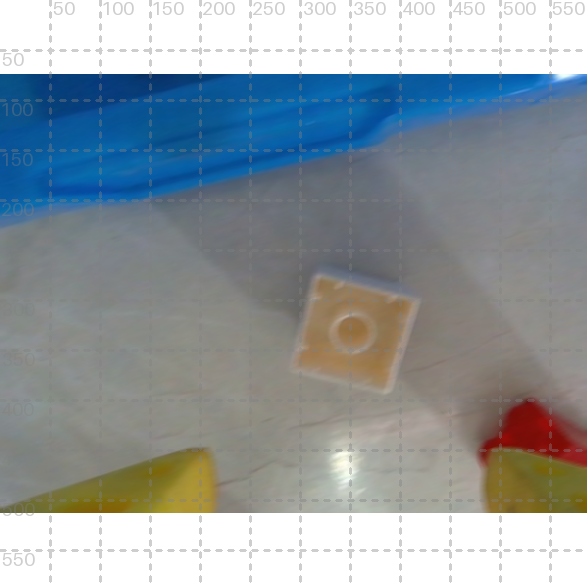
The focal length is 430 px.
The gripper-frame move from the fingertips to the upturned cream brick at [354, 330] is 0.1 inches right, 0.3 inches up and 1.9 inches forward.
